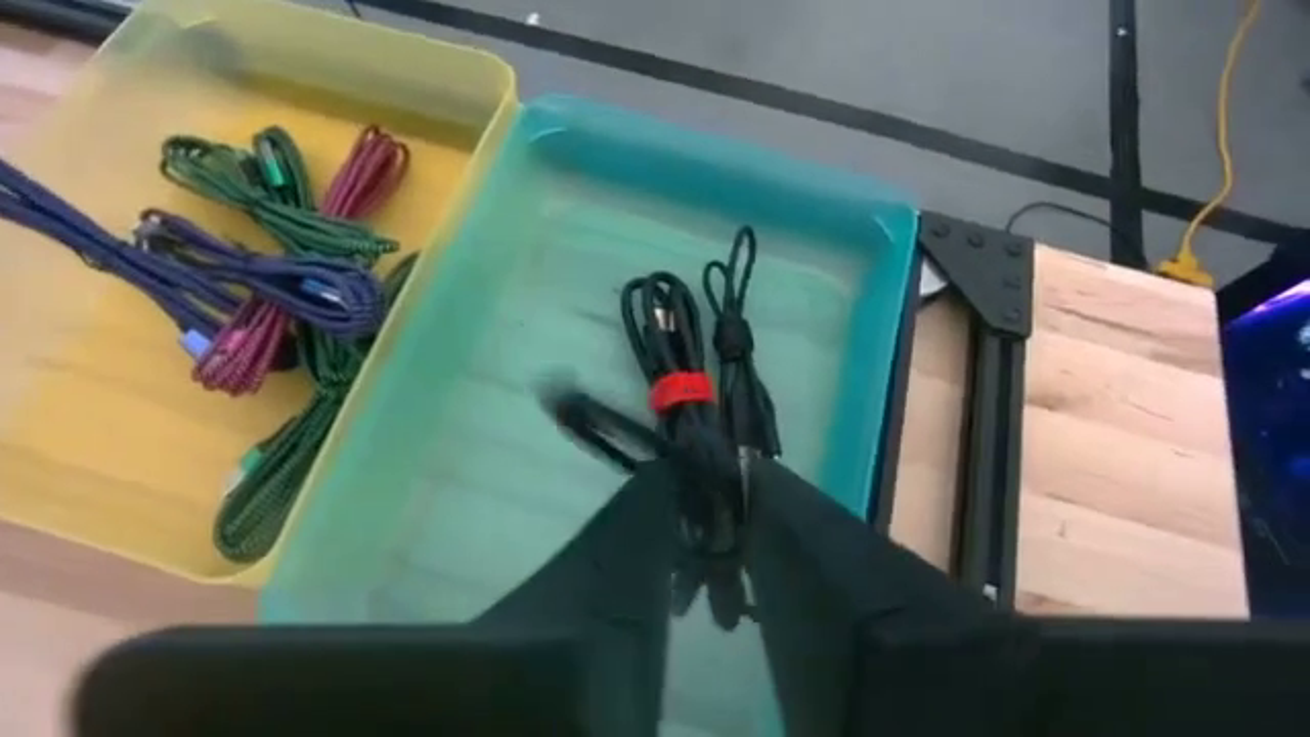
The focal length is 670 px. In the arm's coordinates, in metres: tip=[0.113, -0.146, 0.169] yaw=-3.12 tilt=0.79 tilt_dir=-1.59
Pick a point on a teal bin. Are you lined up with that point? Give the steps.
Teal bin: pixel (457, 492)
Going straight down, the gripper lands at: (657, 605)
Offset right in the picture ≈ -0.089 m
Offset up in the picture ≈ 0.047 m
Picture right, in the arm's axes = (cos(yaw), sin(yaw)) = (cos(-3.12), sin(-3.12)) = (-1.000, -0.022)
Picture up, in the arm's axes = (-sin(yaw), cos(yaw)) = (0.022, -1.000)
Move = offset right × picture right + offset up × picture up = -0.089 × (-1.000, -0.022) + 0.047 × (0.022, -1.000) = (0.090, -0.045) m
New position = tip + move = (0.113, -0.146) + (0.090, -0.045) = (0.203, -0.191) m
Length of the move = √(0.090² + (-0.045)²) = 0.101 m
Lined up (within 0.02 m)? 0.101 ≥ 0.02, so no
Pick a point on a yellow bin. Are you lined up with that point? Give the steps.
Yellow bin: pixel (125, 443)
Going straight down, the gripper lands at: (657, 605)
Offset right in the picture ≈ -0.239 m
Offset up in the picture ≈ 0.066 m
Picture right, in the arm's axes = (cos(yaw), sin(yaw)) = (cos(-3.12), sin(-3.12)) = (-1.000, -0.022)
Picture up, in the arm's axes = (-sin(yaw), cos(yaw)) = (0.022, -1.000)
Move = offset right × picture right + offset up × picture up = -0.239 × (-1.000, -0.022) + 0.066 × (0.022, -1.000) = (0.240, -0.061) m
New position = tip + move = (0.113, -0.146) + (0.240, -0.061) = (0.353, -0.207) m
Length of the move = √(0.240² + (-0.061)²) = 0.248 m
Lined up (within 0.02 m)? 0.248 ≥ 0.02, so no
